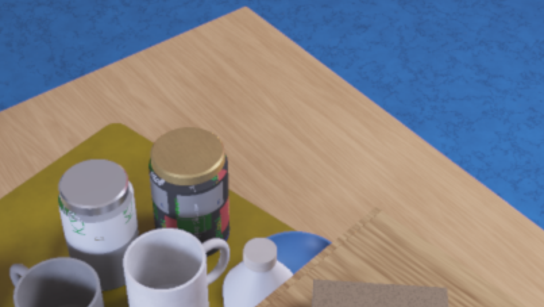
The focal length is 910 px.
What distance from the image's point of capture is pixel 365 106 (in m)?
1.24

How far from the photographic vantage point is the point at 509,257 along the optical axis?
1044 millimetres

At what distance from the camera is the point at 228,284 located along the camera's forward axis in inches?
33.40

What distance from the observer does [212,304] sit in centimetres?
99.0

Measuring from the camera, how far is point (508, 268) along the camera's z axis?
1.03m
